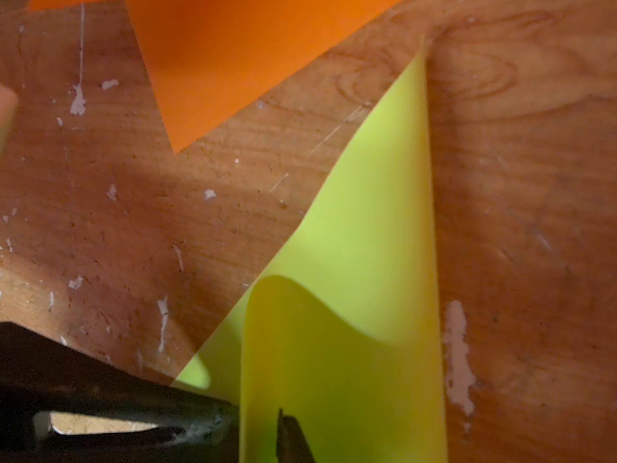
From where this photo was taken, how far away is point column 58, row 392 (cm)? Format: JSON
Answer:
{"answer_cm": 9.0}
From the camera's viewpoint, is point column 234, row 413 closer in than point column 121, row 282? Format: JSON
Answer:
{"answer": true}
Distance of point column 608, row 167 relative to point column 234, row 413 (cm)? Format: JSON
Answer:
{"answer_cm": 12.0}
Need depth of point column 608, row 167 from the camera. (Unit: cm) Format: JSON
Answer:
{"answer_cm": 9.5}
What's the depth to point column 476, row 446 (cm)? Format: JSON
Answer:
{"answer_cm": 10.3}
